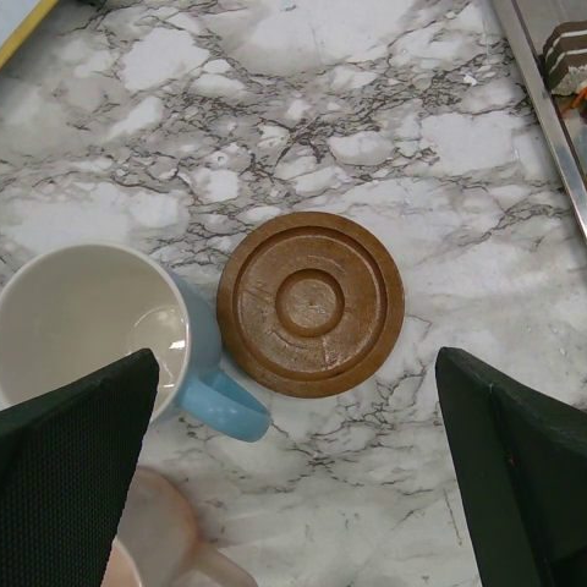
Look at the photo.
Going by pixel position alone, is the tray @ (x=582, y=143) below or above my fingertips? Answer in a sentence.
The tray @ (x=582, y=143) appears above the fingertips in the 2D image.

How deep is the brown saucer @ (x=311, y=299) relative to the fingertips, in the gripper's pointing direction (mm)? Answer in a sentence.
Depth-wise, along the approach, the brown saucer @ (x=311, y=299) lies in front of the fingers by 101 mm.

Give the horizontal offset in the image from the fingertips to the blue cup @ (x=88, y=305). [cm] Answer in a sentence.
The arm's lateral step to align the jaws with the blue cup @ (x=88, y=305) is 11 cm to the left.

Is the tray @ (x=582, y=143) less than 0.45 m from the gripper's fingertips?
Yes

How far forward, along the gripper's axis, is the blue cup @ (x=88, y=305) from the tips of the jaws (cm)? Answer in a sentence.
The forward distance from the fingertips along the gripper's axis to the blue cup @ (x=88, y=305) is 7 cm.

